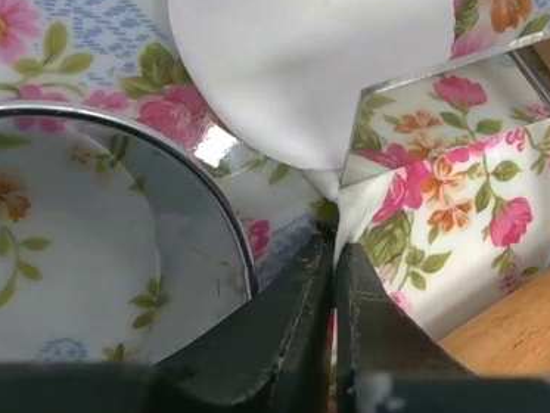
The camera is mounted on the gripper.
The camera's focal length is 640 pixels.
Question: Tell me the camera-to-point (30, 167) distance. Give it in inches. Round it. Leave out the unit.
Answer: 5

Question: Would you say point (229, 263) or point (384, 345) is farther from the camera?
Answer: point (229, 263)

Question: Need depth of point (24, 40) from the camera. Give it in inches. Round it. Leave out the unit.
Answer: 5

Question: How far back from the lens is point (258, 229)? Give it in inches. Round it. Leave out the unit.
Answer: 6

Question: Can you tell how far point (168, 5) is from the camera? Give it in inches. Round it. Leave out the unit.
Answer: 5

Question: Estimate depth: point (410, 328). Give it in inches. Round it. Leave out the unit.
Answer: 4

